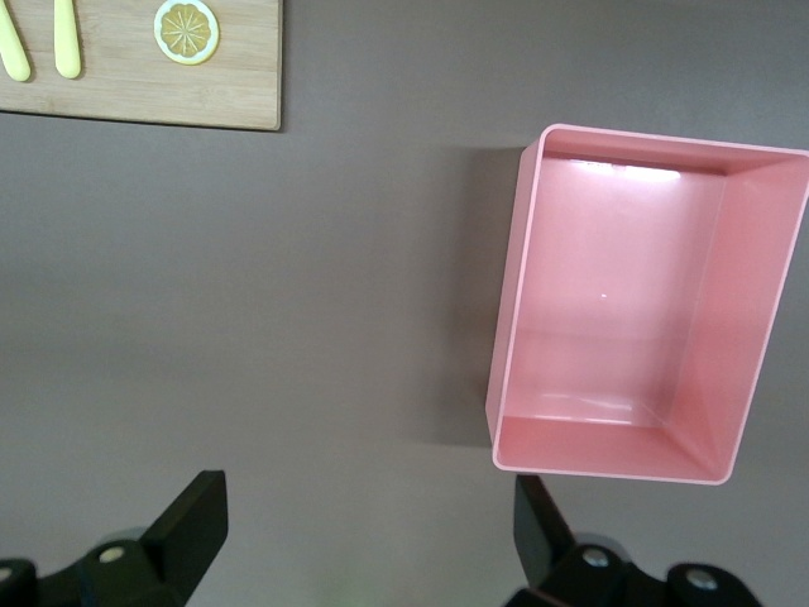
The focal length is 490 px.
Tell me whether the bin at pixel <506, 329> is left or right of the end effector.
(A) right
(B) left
(A)

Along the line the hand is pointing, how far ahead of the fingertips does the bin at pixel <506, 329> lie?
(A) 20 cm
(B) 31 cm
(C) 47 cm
(B)

